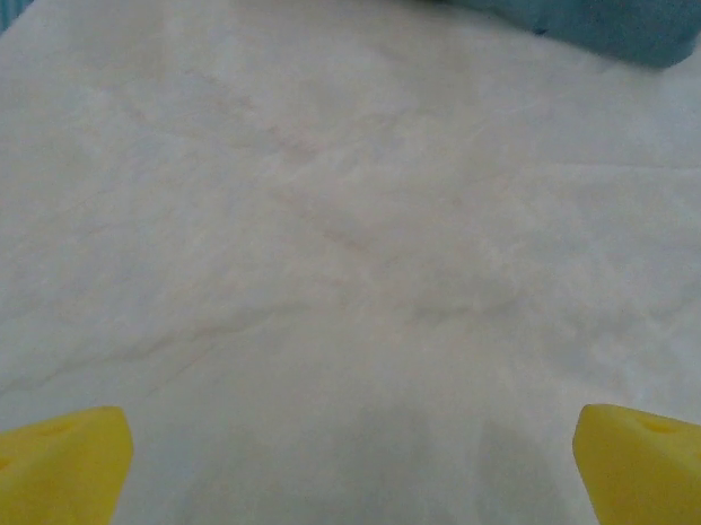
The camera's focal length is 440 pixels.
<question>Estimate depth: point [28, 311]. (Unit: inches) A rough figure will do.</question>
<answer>6 in</answer>
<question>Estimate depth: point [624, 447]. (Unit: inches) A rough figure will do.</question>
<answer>3 in</answer>
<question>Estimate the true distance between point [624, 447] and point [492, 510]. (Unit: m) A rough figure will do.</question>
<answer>0.06 m</answer>
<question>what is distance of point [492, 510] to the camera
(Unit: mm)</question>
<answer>120 mm</answer>
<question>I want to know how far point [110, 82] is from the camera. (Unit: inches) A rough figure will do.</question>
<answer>7 in</answer>
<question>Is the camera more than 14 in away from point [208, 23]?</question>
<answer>No</answer>
